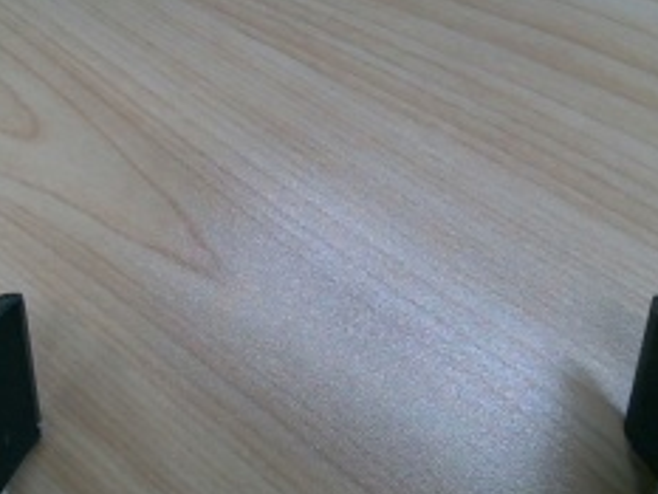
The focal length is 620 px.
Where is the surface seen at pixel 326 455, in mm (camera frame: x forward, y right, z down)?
(93, -1, 32)

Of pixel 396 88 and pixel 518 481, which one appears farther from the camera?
pixel 396 88

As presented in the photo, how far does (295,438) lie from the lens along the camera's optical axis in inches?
3.68

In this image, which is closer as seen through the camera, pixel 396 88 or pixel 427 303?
pixel 427 303

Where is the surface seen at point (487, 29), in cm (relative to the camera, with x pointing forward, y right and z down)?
(14.1, 3.4, -4.8)

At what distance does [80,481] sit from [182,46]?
91 mm

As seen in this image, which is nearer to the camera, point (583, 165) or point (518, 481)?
point (518, 481)

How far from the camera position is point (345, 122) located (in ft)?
0.411

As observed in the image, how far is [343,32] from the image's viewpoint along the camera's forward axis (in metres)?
0.138

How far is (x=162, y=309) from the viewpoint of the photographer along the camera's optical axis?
0.103 m

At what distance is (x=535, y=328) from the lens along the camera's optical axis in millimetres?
106

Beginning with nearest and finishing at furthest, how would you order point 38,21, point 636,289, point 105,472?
point 105,472, point 636,289, point 38,21

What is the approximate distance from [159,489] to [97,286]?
0.120 feet

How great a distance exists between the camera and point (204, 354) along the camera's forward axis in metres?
0.099

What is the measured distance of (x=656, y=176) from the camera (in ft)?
0.405

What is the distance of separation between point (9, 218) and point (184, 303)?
38 millimetres

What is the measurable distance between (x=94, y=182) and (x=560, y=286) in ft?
0.285

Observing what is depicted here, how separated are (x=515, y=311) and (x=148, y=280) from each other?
6.3 centimetres

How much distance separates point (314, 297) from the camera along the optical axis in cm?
10.6

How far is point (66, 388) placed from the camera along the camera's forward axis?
0.095 metres

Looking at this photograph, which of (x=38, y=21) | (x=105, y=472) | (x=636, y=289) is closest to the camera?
(x=105, y=472)

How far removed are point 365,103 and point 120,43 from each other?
0.181 feet

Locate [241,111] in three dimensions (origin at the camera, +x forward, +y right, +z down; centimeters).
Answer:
(12.5, -1.8, -2.7)
